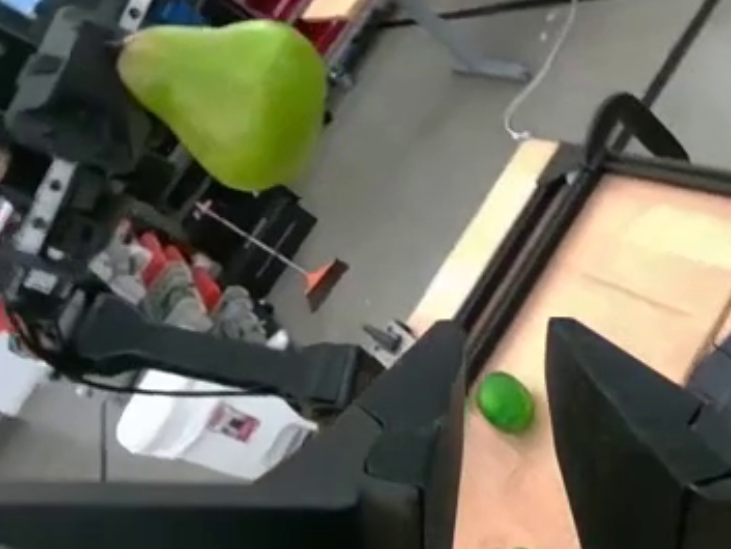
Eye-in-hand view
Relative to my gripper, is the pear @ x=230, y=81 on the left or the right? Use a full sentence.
Relative to the gripper, the pear @ x=230, y=81 is on the left.
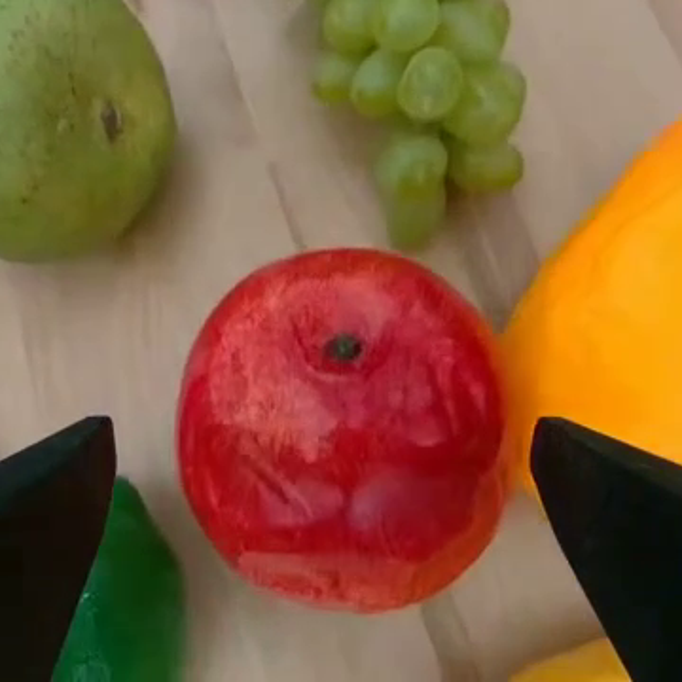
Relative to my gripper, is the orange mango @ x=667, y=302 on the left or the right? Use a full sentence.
Relative to the gripper, the orange mango @ x=667, y=302 is on the right.
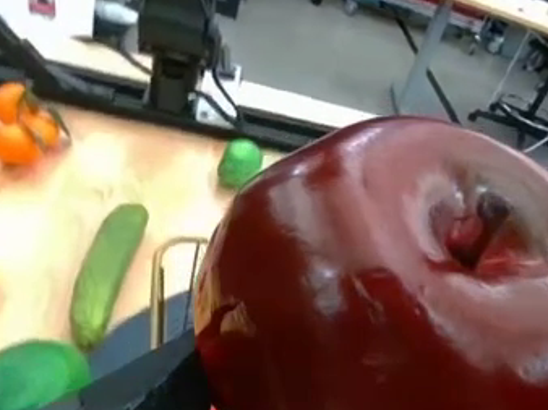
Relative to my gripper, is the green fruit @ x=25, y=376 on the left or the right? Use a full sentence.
Relative to the gripper, the green fruit @ x=25, y=376 is on the left.
